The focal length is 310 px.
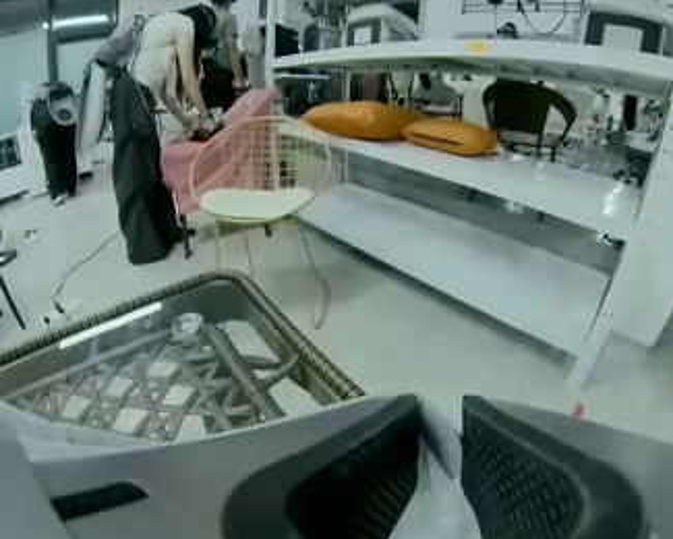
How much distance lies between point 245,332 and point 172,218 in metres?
1.96

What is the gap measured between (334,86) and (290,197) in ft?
12.94

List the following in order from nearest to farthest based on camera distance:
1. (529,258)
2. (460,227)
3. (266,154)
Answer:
(529,258), (460,227), (266,154)

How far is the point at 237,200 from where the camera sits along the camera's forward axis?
1.20 m

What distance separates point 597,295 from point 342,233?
4.048 ft

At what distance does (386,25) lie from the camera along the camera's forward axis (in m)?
1.18

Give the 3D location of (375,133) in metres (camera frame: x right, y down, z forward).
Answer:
(0.140, -0.549, 1.203)

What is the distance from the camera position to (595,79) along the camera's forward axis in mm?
774

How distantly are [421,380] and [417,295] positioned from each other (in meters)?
0.48

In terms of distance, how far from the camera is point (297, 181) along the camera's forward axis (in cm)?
222.0

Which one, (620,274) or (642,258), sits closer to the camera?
(620,274)

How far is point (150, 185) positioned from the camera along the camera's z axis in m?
1.77

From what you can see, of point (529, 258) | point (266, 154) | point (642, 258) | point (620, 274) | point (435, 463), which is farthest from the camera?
point (266, 154)

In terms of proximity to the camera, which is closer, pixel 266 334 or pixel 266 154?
pixel 266 334

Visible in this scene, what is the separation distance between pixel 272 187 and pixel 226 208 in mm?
948

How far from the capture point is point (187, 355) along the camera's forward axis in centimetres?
28.1

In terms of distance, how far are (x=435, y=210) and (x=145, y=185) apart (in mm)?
1690

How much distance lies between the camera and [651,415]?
2.134 feet

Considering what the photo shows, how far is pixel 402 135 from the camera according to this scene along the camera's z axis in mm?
1267

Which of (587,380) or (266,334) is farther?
(587,380)

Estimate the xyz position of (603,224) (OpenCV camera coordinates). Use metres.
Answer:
(0.698, -0.113, 0.625)

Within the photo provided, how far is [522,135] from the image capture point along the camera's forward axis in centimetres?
131.5

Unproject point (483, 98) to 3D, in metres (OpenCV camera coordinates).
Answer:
(0.761, -0.950, 1.435)
